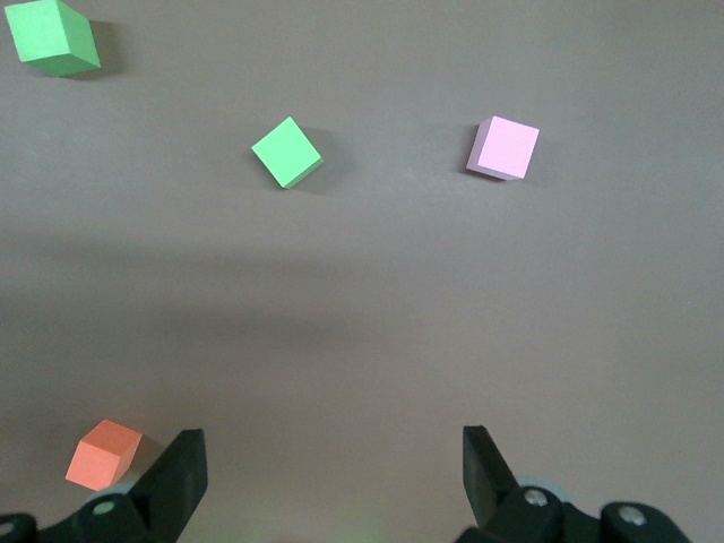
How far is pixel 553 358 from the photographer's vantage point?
2.049 feet

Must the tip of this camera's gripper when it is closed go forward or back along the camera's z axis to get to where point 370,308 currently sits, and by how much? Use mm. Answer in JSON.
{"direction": "forward", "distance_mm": 451}

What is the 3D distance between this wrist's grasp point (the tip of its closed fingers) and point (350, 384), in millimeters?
479

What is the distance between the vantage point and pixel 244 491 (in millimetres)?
658

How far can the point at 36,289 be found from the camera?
0.613m

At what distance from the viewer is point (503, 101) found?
572mm

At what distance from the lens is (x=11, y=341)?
2.048 feet

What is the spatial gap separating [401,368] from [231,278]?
0.271m

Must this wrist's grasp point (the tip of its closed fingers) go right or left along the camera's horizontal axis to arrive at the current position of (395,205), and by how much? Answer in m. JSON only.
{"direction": "right", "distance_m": 0.052}

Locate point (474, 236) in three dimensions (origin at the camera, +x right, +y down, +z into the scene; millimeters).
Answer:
(150, -50, 600)

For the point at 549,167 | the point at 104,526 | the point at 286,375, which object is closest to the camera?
the point at 104,526

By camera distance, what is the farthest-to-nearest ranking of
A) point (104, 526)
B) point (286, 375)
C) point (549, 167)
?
point (286, 375) → point (549, 167) → point (104, 526)

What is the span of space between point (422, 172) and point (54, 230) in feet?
1.679

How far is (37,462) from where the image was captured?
65.2cm

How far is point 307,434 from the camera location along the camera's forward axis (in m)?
0.644

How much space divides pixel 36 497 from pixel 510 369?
0.737 meters

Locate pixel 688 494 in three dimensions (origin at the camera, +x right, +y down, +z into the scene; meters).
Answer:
(0.489, 0.335, 0.656)

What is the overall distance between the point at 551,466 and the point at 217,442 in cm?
49.9

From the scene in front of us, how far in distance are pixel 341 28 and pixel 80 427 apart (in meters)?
0.674

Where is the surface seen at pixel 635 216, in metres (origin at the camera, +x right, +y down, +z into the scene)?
(0.369, -0.077, 0.592)

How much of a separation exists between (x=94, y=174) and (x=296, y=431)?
0.457m

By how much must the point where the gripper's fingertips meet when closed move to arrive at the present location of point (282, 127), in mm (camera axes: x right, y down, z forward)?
(-88, -235, 361)

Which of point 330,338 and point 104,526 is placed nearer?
point 104,526

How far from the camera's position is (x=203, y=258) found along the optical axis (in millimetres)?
605

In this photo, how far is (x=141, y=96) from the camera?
0.573 metres

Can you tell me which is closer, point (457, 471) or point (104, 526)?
point (104, 526)

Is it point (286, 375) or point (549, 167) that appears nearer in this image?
point (549, 167)
